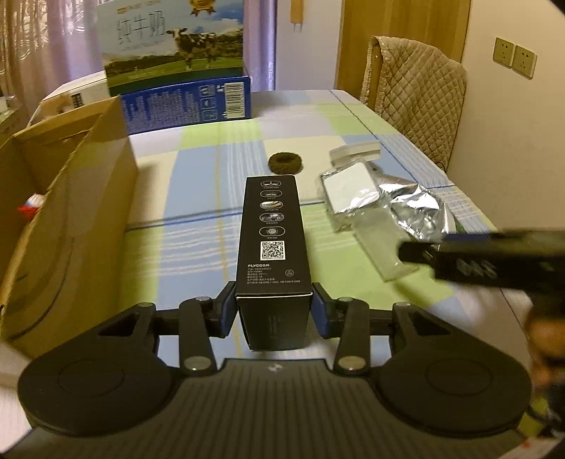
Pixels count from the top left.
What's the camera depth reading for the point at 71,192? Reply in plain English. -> It's 15.7 centimeters away.
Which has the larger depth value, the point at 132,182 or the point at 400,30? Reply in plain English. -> Farther: the point at 400,30
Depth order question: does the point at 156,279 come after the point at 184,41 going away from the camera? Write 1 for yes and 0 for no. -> 0
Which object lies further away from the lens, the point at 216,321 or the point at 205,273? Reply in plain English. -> The more distant is the point at 205,273.
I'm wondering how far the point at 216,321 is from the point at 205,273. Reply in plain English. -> They're about 15.8 centimeters apart.
